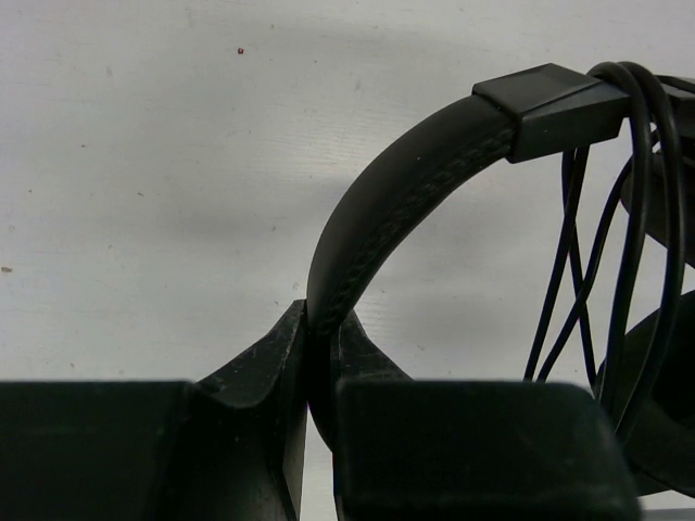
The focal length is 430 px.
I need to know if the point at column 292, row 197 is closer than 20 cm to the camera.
No
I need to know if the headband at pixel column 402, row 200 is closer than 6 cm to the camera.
No
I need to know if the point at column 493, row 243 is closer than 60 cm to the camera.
Yes
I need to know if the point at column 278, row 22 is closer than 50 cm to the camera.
Yes
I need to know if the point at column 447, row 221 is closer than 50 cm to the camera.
Yes
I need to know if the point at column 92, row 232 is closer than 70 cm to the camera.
Yes
